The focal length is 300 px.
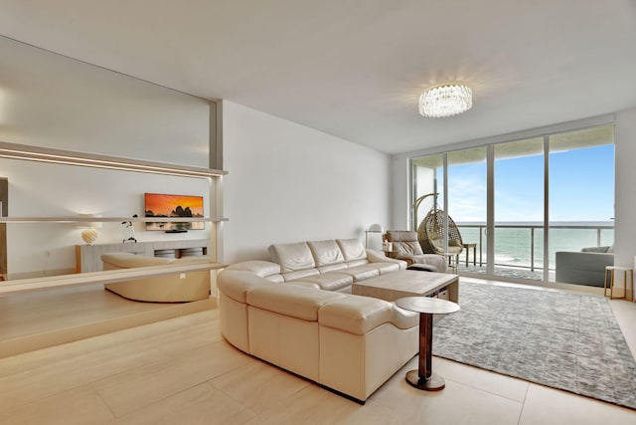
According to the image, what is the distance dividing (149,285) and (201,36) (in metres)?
3.14

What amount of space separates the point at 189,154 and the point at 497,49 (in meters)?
5.38

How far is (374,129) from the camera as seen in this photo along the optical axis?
5.32m

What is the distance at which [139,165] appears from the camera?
3.19 meters

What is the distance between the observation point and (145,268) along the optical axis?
3.53m

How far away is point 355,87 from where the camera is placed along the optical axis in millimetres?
3549

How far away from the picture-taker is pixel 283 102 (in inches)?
159

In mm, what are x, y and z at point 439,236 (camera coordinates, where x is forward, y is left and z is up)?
(6621, -2674, -524)

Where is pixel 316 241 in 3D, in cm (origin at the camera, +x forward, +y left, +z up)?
(488, 2, -47)

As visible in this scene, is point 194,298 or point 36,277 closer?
point 36,277

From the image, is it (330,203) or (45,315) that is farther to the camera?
(330,203)

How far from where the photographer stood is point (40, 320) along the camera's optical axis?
10.5ft

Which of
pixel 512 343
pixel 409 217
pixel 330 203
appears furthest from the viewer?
pixel 409 217

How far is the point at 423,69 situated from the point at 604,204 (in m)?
4.11

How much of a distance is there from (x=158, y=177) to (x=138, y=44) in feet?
12.5

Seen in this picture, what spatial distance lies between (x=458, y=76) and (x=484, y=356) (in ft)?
9.08

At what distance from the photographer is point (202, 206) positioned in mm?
7090

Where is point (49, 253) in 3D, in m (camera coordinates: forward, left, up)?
(3.10, 2.76, -0.42)

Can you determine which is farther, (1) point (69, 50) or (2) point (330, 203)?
(2) point (330, 203)

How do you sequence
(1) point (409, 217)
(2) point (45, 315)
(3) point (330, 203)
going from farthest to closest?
(1) point (409, 217) > (3) point (330, 203) > (2) point (45, 315)

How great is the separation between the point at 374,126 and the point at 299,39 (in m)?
2.78

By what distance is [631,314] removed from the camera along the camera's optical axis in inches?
144

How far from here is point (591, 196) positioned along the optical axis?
495 cm
